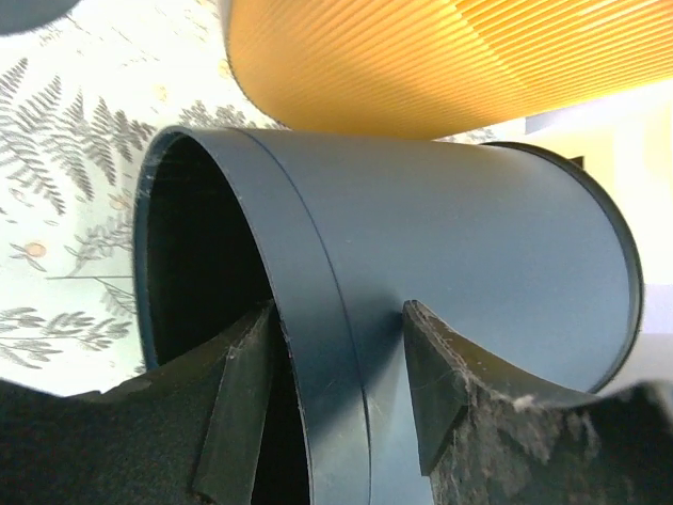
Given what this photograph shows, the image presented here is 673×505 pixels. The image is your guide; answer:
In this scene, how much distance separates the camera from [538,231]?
0.621 feet

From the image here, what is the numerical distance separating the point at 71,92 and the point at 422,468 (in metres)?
0.302

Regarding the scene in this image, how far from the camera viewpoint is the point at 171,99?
1.033ft

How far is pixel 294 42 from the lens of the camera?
0.272 m

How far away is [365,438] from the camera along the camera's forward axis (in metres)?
0.130

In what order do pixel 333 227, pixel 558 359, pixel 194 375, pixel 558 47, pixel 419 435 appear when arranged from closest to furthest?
1. pixel 194 375
2. pixel 419 435
3. pixel 333 227
4. pixel 558 359
5. pixel 558 47

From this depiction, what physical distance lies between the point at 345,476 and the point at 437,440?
0.047 meters

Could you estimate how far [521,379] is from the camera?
7.7 cm

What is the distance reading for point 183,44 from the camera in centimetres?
32.5

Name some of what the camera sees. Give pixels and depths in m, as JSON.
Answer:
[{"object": "large container", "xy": [454, 242], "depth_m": 0.161}]

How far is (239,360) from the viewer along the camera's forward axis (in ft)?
0.315

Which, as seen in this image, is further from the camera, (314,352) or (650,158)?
(650,158)

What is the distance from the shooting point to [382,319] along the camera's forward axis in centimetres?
13.6

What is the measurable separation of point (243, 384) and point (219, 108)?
0.960ft

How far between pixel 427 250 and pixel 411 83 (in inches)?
6.17

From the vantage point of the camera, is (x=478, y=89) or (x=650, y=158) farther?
(x=650, y=158)

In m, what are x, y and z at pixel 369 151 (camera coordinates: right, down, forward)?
(0.014, -0.042, 0.175)

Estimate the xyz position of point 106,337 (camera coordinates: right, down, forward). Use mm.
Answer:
(-152, 56, 273)
